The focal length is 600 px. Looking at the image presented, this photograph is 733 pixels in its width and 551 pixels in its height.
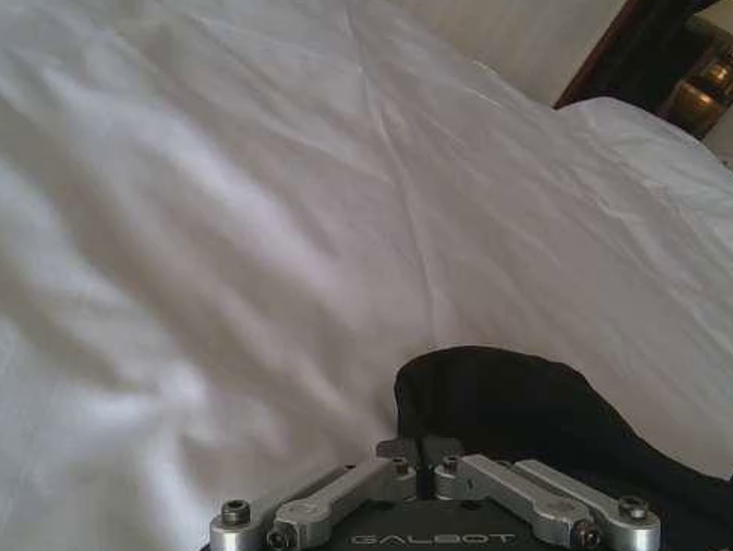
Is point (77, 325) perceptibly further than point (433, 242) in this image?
No

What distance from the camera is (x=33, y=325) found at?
7.33 inches

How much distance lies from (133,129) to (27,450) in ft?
0.67

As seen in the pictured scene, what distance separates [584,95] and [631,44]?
0.35m

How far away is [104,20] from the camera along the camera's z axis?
0.41m

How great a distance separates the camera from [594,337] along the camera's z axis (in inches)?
16.23

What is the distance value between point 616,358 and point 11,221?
14.50 inches

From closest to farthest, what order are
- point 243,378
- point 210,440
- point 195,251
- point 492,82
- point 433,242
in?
1. point 210,440
2. point 243,378
3. point 195,251
4. point 433,242
5. point 492,82

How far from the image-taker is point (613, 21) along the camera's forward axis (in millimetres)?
3330

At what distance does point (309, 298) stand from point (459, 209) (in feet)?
0.68

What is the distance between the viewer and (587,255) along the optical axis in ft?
1.81

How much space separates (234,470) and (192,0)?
54.0cm

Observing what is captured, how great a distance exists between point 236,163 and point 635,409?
290 mm

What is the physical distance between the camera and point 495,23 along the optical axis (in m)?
3.32

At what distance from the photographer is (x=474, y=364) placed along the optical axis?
0.865 ft

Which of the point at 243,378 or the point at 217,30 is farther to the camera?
the point at 217,30

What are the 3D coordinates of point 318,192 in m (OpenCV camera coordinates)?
(-0.027, -0.048, 0.352)

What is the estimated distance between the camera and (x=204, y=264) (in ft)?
0.86

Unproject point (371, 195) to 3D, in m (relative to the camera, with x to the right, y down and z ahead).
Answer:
(0.004, -0.050, 0.380)

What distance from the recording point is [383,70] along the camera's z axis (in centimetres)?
69.4

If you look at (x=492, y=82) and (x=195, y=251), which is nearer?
(x=195, y=251)

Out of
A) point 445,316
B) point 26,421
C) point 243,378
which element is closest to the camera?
point 26,421

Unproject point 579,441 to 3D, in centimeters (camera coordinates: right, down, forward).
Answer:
(9.6, 7.5, 26.0)
